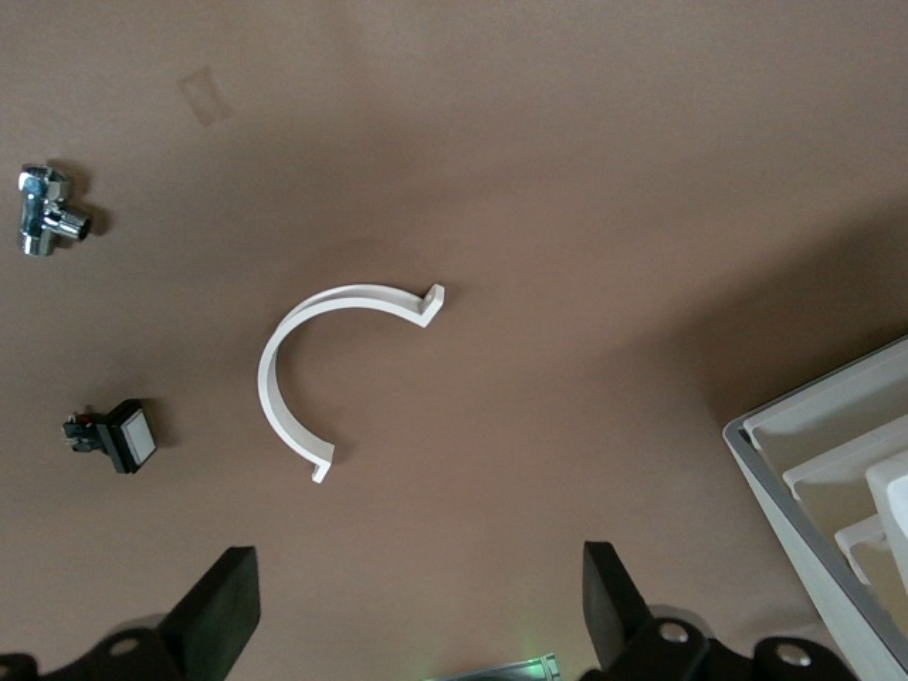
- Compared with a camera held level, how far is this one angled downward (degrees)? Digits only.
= 62
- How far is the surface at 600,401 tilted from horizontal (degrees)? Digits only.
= 0
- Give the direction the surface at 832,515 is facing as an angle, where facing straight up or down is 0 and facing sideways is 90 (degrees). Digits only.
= 82
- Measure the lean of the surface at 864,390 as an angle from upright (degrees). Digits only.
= 73
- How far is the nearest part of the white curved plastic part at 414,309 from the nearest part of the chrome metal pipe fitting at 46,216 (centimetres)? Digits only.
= 13.4
